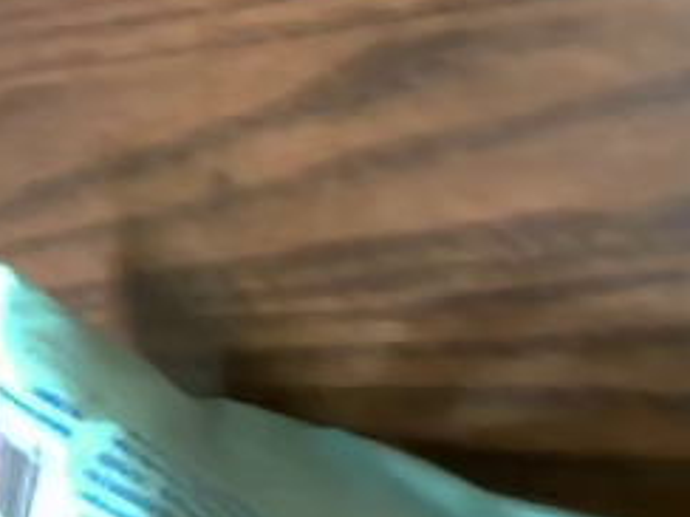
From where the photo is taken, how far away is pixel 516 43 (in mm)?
109

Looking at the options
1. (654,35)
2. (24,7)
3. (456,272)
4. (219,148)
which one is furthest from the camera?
(24,7)

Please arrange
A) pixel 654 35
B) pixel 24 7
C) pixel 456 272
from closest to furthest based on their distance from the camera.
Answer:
pixel 654 35 → pixel 456 272 → pixel 24 7

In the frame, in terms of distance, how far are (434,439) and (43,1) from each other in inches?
4.27

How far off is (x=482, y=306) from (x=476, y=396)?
0.52 inches

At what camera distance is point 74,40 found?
0.562 feet

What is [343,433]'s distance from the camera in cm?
14.3

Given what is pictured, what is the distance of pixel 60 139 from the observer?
18.1 cm

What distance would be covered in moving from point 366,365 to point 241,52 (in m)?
0.051

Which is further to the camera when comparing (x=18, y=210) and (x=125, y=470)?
(x=18, y=210)

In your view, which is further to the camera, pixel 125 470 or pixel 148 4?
pixel 148 4

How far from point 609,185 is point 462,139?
2.1cm

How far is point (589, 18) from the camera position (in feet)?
0.333

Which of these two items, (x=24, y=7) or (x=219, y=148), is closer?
(x=219, y=148)

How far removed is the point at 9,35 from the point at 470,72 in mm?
109

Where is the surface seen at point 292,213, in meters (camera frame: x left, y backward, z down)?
(0.007, -0.142, -0.007)

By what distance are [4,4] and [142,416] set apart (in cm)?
9.4

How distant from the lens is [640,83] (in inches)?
3.90

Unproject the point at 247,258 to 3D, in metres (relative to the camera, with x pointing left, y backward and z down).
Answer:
(0.015, -0.151, 0.000)

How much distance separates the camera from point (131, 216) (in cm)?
17.1

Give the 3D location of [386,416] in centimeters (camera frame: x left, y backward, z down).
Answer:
(-0.7, -13.7, 2.4)

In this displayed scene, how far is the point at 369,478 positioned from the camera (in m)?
0.134

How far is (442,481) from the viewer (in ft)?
0.426
